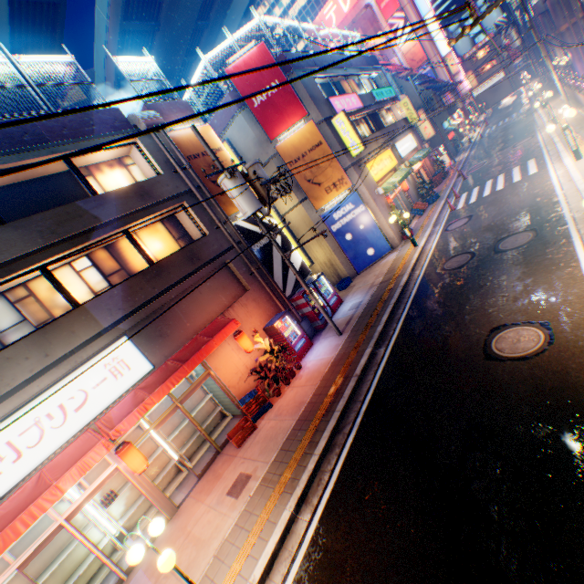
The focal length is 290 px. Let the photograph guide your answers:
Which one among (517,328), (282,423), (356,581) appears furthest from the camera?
(282,423)

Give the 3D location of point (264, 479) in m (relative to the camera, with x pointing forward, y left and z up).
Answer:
(7.87, 0.75, -5.05)

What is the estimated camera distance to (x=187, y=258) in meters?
11.7

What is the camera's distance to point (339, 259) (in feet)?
60.1

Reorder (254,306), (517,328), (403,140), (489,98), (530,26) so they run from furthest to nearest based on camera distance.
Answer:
(489,98)
(403,140)
(530,26)
(254,306)
(517,328)

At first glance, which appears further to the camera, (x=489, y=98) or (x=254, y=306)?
(x=489, y=98)

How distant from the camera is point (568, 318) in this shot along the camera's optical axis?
21.5 feet

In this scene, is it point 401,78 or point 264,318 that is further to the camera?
point 401,78

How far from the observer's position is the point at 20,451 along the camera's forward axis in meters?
7.39

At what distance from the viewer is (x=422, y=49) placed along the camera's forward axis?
49500mm

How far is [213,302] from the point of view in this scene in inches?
479

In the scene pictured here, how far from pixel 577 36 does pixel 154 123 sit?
129 feet

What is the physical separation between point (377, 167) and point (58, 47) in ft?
84.0

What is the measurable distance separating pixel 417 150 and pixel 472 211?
14831 mm

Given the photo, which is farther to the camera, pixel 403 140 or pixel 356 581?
pixel 403 140

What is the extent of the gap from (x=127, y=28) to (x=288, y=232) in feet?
70.1

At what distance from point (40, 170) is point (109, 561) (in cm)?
1204

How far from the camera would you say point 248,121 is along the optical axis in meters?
16.5

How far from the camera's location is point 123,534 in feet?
31.2

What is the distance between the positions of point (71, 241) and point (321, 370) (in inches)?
373

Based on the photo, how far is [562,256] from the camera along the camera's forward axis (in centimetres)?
844

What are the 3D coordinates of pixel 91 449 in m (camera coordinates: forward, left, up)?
(7.38, 5.06, -3.98)

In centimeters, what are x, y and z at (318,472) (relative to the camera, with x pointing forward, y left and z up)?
(719, -66, -444)
